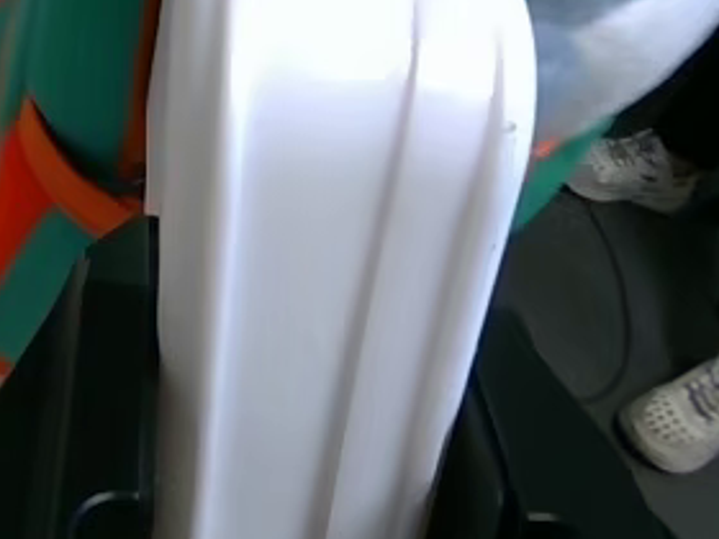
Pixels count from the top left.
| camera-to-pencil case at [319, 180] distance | 8.3 cm |
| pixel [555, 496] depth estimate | 9.0 cm |
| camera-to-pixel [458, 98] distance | 8.3 cm |
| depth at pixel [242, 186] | 8.1 cm |
